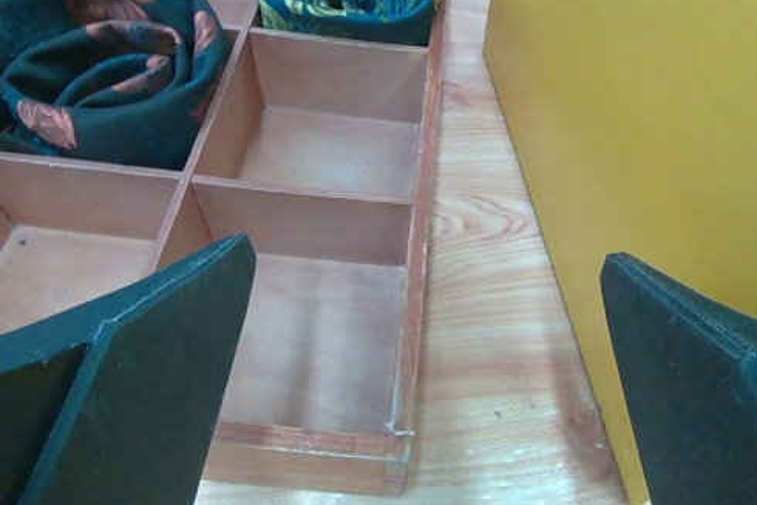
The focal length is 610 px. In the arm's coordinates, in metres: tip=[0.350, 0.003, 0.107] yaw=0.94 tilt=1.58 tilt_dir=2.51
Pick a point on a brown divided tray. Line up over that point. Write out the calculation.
Brown divided tray: at (312, 161)
Spot straight below the gripper: (417, 346)
Error right in the picture ≈ -0.050 m
Error up in the picture ≈ 0.108 m
Picture right, in the arm's axes = (cos(yaw), sin(yaw)) = (cos(0.94), sin(0.94)) = (0.590, 0.808)
Picture up, in the arm's axes = (-sin(yaw), cos(yaw)) = (-0.808, 0.590)
Move = error right × picture right + error up × picture up = -0.050 × (0.590, 0.808) + 0.108 × (-0.808, 0.590) = (-0.117, 0.023) m
Goal = tip + move = (0.350, 0.003) + (-0.117, 0.023) = (0.233, 0.026) m
Length of the move = √((-0.117)² + 0.023²) = 0.119 m
Lined up to begin with (within 0.02 m)? 0.119 ≥ 0.02, so no
